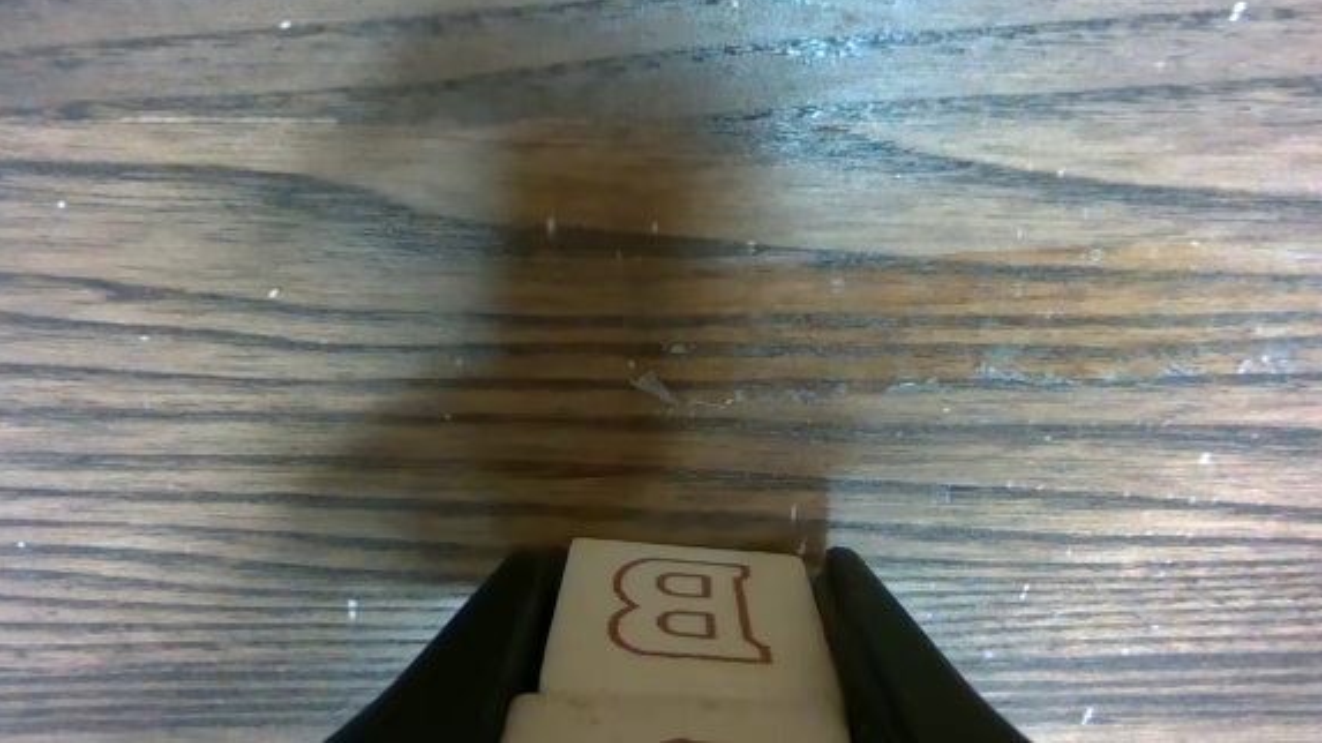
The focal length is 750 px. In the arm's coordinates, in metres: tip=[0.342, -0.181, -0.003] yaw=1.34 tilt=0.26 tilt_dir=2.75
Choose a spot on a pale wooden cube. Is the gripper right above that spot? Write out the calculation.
Pale wooden cube: at (684, 624)
Where the gripper would land: (655, 594)
Offset right in the picture ≈ 0.002 m
Offset up in the picture ≈ 0.004 m
Picture right, in the arm's axes = (cos(yaw), sin(yaw)) = (cos(1.34), sin(1.34)) = (0.229, 0.973)
Picture up, in the arm's axes = (-sin(yaw), cos(yaw)) = (-0.973, 0.229)
Move = offset right · picture right + offset up · picture up = 0.002 · (0.229, 0.973) + 0.004 · (-0.973, 0.229) = (-0.003, 0.003) m
New position = tip + move = (0.342, -0.181) + (-0.003, 0.003) = (0.339, -0.178) m
Length of the move = √((-0.003)² + 0.003²) = 0.004 m
Lined up (within 0.02 m)? 0.004 < 0.02, so yes
